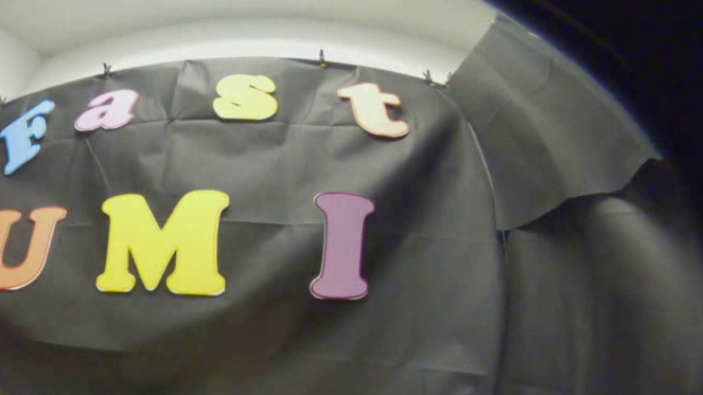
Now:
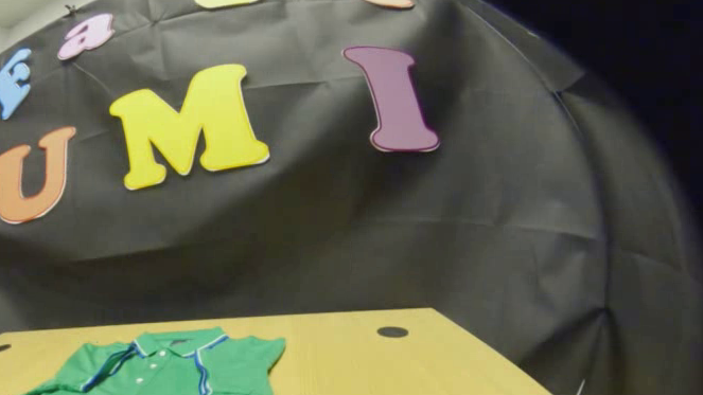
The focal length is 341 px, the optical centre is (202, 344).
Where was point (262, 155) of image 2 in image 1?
[218, 288]
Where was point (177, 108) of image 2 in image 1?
[160, 224]
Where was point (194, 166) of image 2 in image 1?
[160, 285]
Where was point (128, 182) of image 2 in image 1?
[100, 283]
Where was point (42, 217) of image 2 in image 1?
[15, 291]
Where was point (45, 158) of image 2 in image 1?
[31, 232]
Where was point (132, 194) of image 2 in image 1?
[100, 294]
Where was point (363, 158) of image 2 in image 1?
[301, 299]
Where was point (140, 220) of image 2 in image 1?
[101, 320]
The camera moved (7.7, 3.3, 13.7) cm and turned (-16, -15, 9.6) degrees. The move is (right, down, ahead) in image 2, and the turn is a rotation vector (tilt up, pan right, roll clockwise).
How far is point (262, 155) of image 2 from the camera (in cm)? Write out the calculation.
In image 1: (218, 288)
Lens distortion: too large to triangulate
Depth by eye ≈ 56.8 cm
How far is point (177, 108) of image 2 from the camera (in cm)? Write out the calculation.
In image 1: (160, 224)
Lens distortion: too large to triangulate
Depth by eye ≈ 58.1 cm
